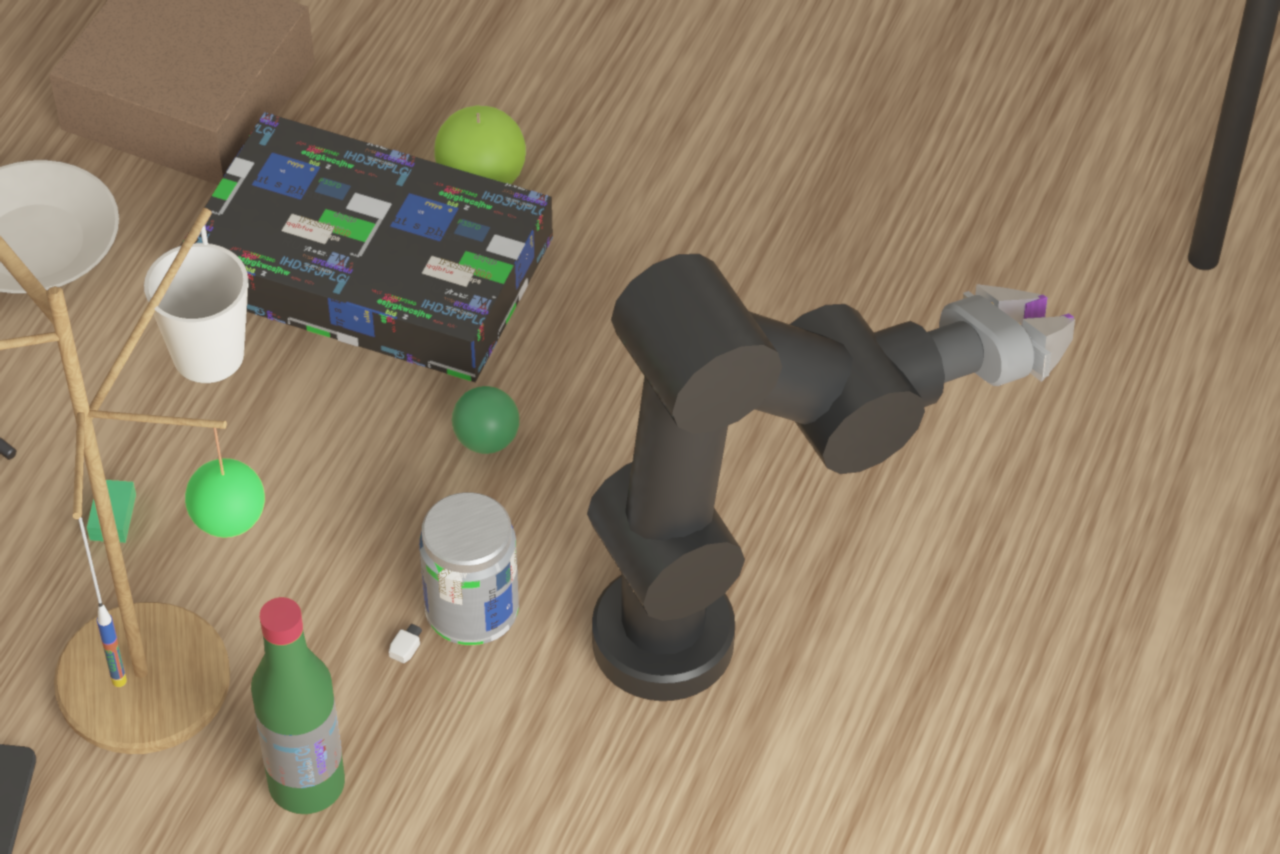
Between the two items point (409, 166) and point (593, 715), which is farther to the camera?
point (409, 166)

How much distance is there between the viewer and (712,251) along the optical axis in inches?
105.72

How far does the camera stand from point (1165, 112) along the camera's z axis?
2.791 metres

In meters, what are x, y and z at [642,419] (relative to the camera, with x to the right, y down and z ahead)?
(0.002, -0.005, 2.193)

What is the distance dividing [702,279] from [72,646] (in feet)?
2.081

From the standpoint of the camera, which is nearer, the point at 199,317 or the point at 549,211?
the point at 199,317

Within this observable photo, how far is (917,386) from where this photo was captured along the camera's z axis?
2257 mm

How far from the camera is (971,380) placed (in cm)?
259.8

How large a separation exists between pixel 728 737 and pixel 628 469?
0.239m

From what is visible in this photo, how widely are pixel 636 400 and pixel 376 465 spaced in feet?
0.750

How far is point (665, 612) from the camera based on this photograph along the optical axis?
2302 millimetres

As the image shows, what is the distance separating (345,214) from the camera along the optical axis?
2634mm

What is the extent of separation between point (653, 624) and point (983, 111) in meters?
0.693

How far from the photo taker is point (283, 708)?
2221mm

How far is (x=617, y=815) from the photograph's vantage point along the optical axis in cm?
233.6

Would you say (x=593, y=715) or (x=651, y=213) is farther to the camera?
(x=651, y=213)

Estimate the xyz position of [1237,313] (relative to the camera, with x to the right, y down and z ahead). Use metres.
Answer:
(0.521, -0.099, 2.645)
